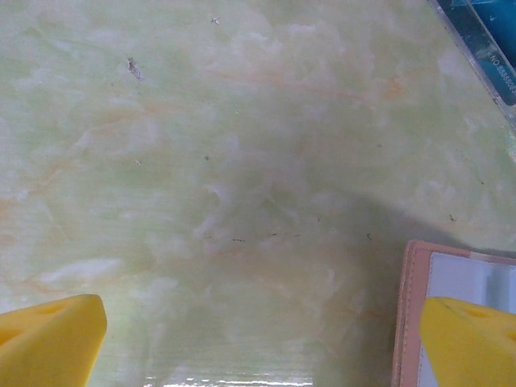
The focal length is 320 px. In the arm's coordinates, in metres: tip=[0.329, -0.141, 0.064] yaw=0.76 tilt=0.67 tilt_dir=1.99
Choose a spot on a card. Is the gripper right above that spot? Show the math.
Card: at (484, 36)
Where the gripper would land: (233, 270)
Error right in the image ≈ 0.135 m
Error up in the image ≈ 0.127 m
Image right, in the arm's axes = (cos(yaw), sin(yaw)) = (cos(0.76), sin(0.76)) = (0.725, 0.689)
Image up, in the arm's axes = (-sin(yaw), cos(yaw)) = (-0.689, 0.725)
Move = error right · image right + error up · image up = 0.135 · (0.725, 0.689) + 0.127 · (-0.689, 0.725) = (0.010, 0.185) m
New position = tip + move = (0.329, -0.141) + (0.010, 0.185) = (0.339, 0.044) m
Distance to move = √(0.010² + 0.185²) = 0.185 m
Lined up (within 0.02 m)? 0.185 ≥ 0.02, so no
